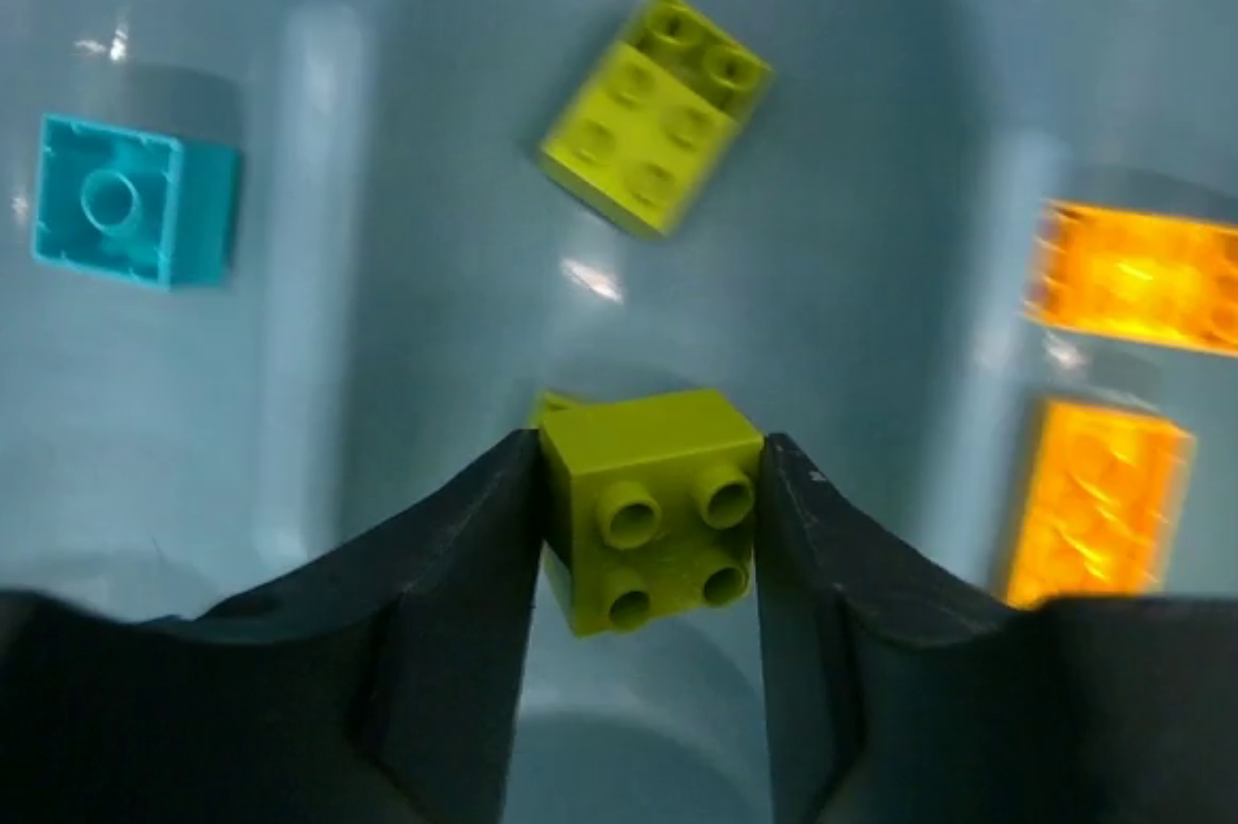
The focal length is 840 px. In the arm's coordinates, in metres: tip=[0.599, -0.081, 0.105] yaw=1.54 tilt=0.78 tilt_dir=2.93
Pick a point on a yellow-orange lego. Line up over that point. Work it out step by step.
Yellow-orange lego: at (1106, 483)
Where the gripper would land: (643, 451)
Gap right in the picture: about 0.130 m
Gap up in the picture: about -0.024 m
Picture right, in the arm's axes = (cos(yaw), sin(yaw)) = (cos(1.54), sin(1.54)) = (0.031, 1.000)
Picture up, in the arm's axes = (-sin(yaw), cos(yaw)) = (-1.000, 0.031)
Move = gap right * picture right + gap up * picture up = 0.130 * (0.031, 1.000) + (-0.024) * (-1.000, 0.031) = (0.028, 0.129) m
Goal = tip + move = (0.599, -0.081) + (0.028, 0.129) = (0.627, 0.048) m
Distance to move = sqrt(0.028^2 + 0.129^2) = 0.132 m
Lined up before moving (within 0.02 m)? 0.132 >= 0.02, so no
